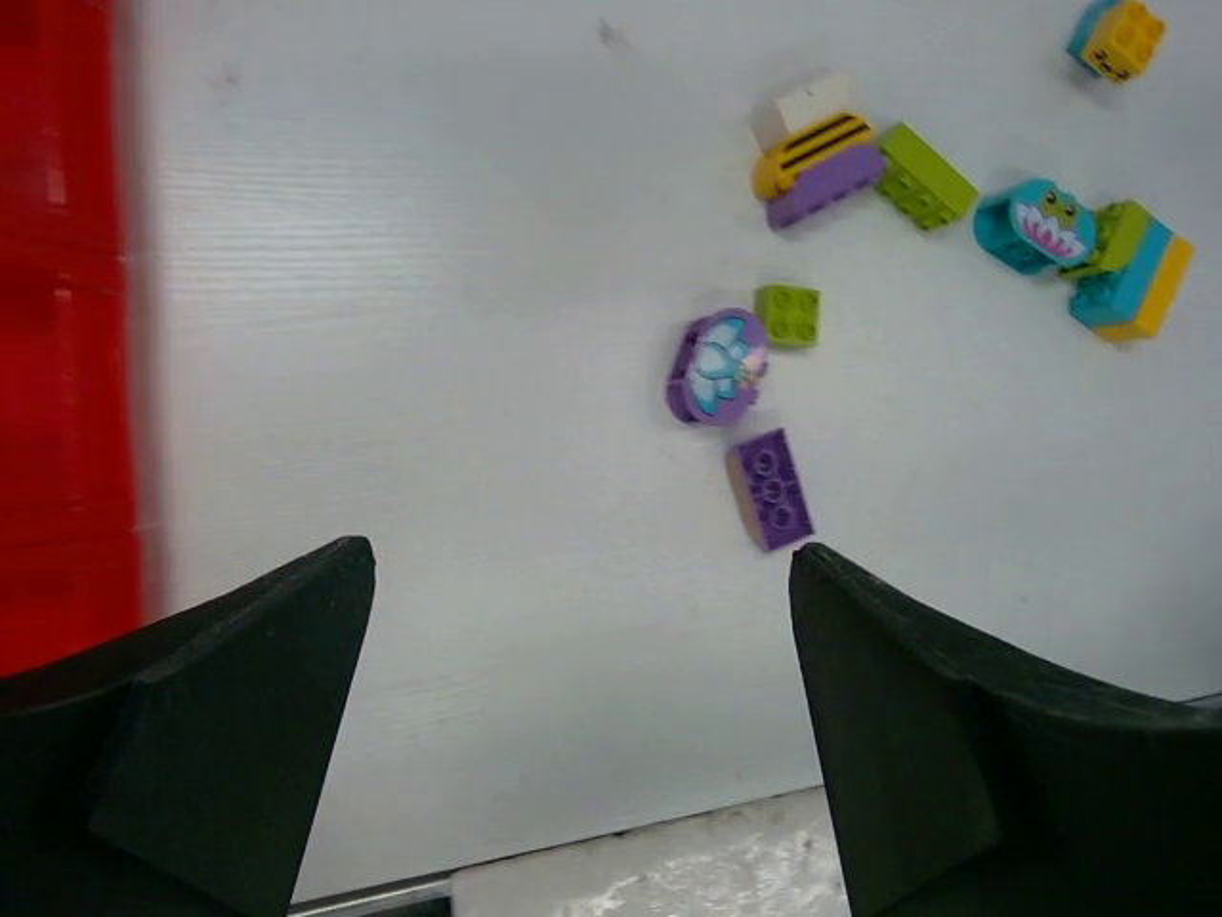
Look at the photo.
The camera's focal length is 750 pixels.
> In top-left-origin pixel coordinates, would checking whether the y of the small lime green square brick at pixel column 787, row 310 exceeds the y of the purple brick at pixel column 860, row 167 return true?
Yes
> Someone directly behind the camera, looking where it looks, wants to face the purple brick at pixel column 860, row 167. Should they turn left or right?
Right
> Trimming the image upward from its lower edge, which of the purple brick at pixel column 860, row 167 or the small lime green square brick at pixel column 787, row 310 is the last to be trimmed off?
The purple brick
